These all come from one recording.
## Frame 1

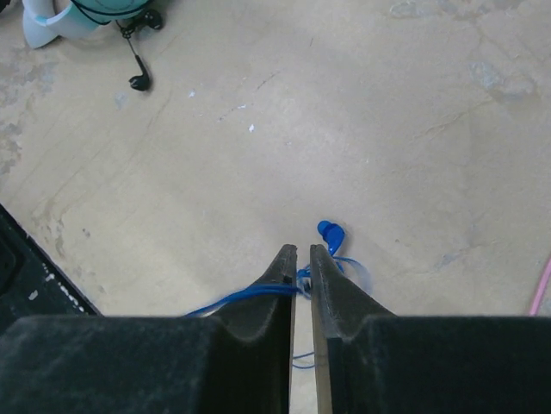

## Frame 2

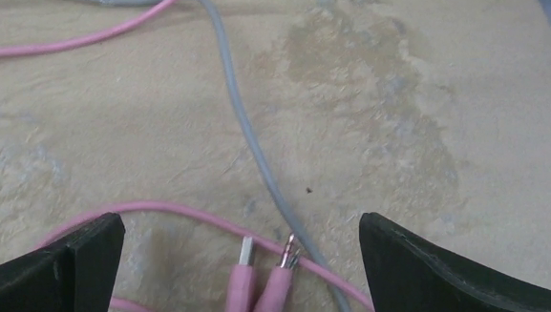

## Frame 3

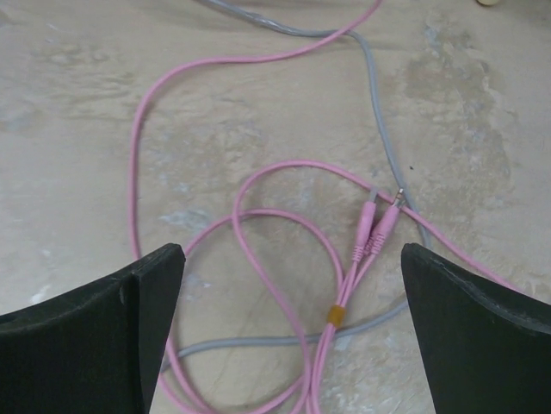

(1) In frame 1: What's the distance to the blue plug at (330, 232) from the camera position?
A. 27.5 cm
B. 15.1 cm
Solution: A. 27.5 cm
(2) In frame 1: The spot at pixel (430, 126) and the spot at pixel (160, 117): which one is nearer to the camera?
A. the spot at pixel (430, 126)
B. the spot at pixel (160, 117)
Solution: A. the spot at pixel (430, 126)
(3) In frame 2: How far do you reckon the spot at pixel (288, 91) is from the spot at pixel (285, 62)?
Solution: 1.8 cm
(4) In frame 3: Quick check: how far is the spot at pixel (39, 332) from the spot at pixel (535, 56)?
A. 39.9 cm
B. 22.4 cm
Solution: A. 39.9 cm
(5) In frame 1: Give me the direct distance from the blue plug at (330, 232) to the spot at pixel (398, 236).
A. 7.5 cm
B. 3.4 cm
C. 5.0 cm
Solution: C. 5.0 cm
